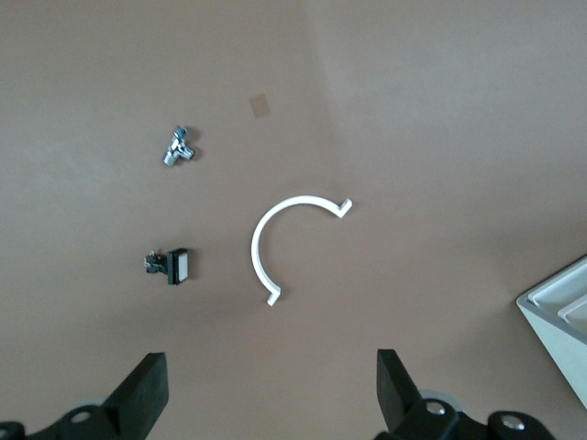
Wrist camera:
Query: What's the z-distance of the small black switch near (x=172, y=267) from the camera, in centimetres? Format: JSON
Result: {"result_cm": 51.7}
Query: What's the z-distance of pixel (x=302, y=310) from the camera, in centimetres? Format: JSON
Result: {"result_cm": 56.0}
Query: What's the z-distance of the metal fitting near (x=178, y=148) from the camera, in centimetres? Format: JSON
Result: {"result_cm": 50.6}
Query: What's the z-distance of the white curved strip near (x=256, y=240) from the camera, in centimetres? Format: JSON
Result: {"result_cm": 52.7}
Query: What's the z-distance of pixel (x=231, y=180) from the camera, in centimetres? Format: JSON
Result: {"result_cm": 52.9}
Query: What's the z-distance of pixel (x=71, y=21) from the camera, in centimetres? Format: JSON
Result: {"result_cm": 49.5}
